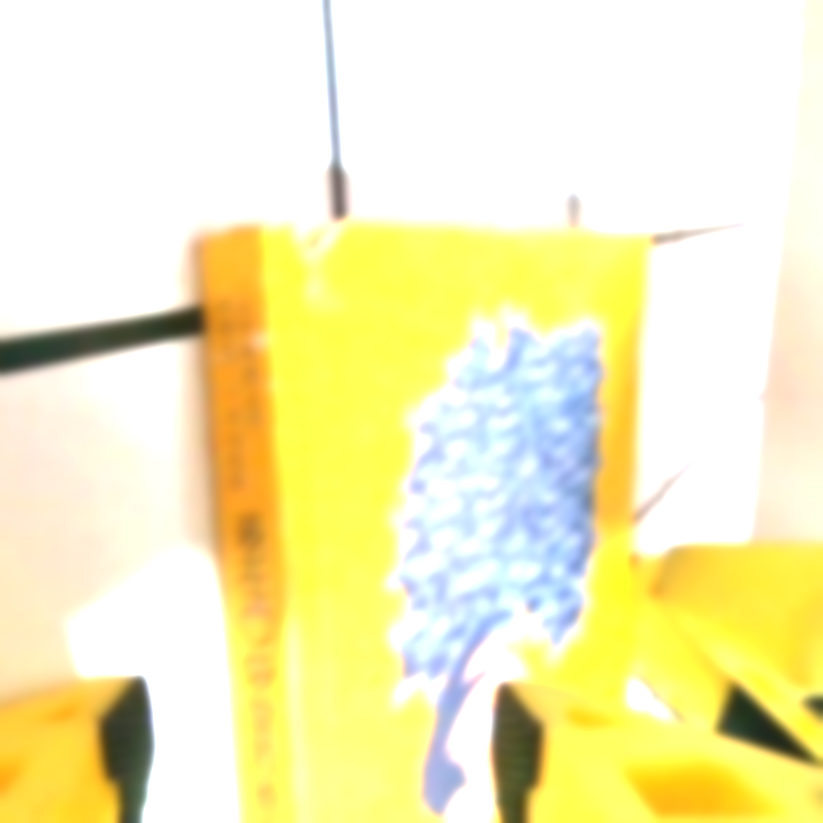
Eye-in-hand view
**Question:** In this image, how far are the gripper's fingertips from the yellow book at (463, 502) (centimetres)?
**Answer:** 5.5 centimetres

